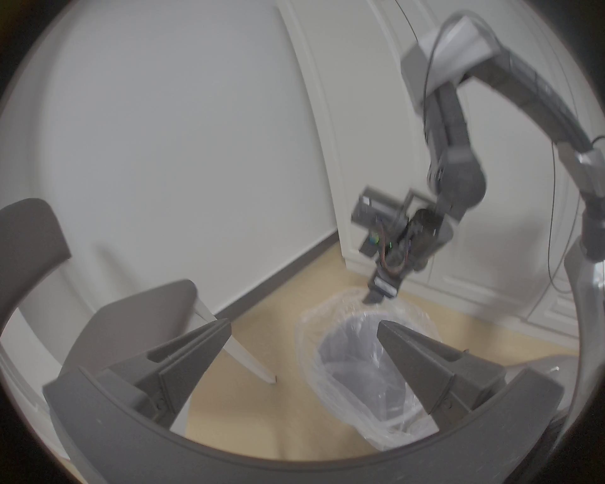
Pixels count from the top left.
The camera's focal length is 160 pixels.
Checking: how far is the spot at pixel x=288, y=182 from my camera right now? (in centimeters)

It's about 73.2 cm away.

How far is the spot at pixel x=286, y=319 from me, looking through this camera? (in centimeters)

Close to 64.9 cm.

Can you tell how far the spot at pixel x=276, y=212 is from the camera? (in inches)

Close to 28.7 in.

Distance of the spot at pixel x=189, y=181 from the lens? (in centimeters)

Estimated at 47.5 cm.

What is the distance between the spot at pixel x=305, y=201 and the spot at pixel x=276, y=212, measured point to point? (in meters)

Roughly 0.178 m in a straight line.

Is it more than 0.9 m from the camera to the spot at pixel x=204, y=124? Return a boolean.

false

